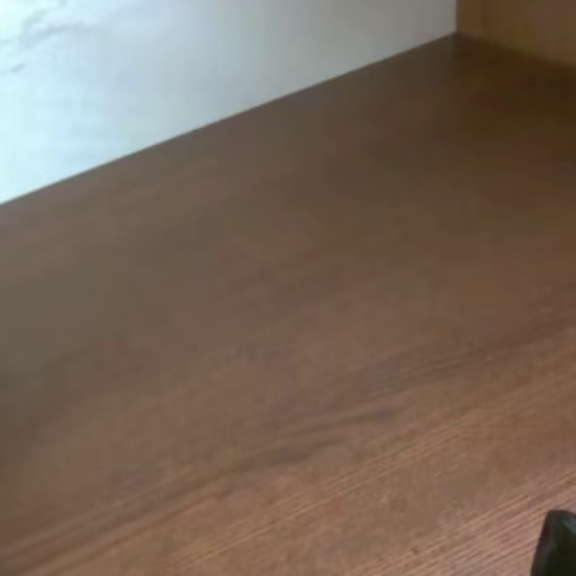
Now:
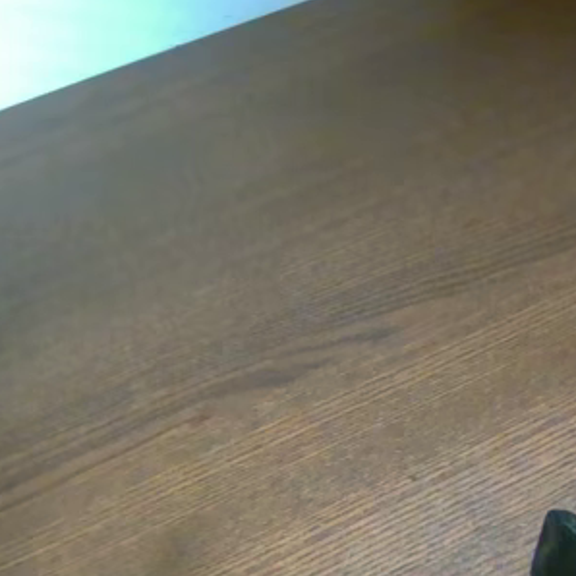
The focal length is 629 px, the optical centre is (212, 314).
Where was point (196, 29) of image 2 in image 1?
[211, 115]
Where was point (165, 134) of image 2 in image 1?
[185, 218]
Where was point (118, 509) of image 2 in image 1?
out of view
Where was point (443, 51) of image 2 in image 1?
[440, 137]
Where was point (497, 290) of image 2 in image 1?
[490, 373]
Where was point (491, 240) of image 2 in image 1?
[485, 324]
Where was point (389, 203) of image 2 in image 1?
[391, 288]
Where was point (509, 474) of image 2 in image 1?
[501, 548]
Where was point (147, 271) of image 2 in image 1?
[172, 352]
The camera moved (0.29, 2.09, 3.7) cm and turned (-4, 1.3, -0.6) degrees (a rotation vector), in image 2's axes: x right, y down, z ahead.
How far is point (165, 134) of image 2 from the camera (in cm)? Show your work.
Match in image 1: (185, 218)
Lens distortion: small
Without the rotation = (185, 218) rotated by (4, -1.3, 0.6) degrees = (171, 172)
Disparity in y = 172 - 134 = 38 px
Pixels from centre = 172 - 314 = -142 px
Depth = (focal length * move down - pixels from centre * move ahead) / disparity = (629 * 2.09 - (-142) * 3.7) / 38 = (1314.61 - (-525.4)) / 38 = 1840.01 / 38 = 48.4 cm
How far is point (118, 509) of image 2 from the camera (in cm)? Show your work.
Match in image 1: out of view, so can't triangulate
Depth ≈ 25.9 cm
